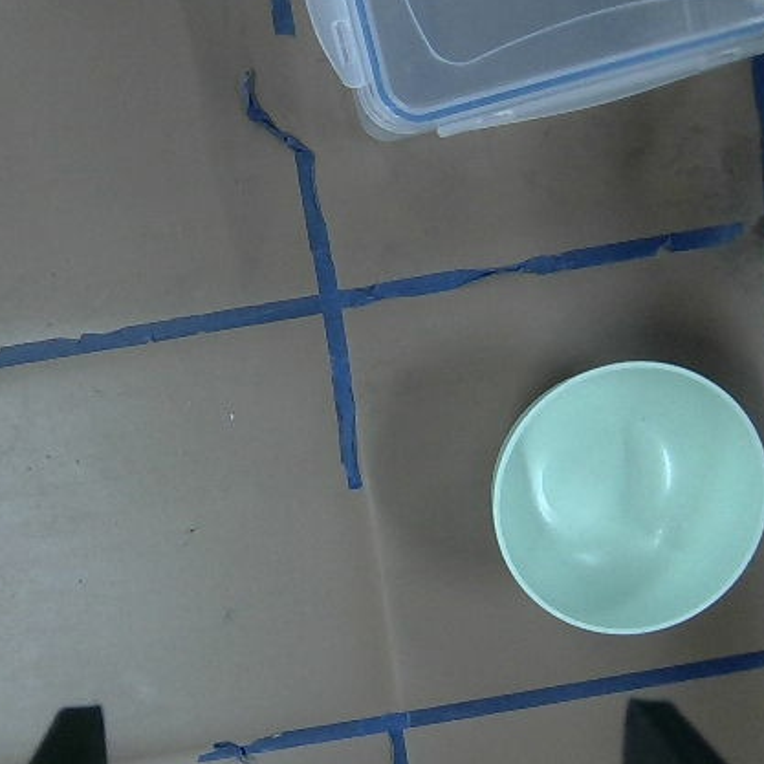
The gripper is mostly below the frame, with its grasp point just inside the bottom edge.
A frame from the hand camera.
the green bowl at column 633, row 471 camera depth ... 45.7 cm.
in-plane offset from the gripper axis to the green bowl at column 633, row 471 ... Right: 16.8 cm; up: 0.0 cm.
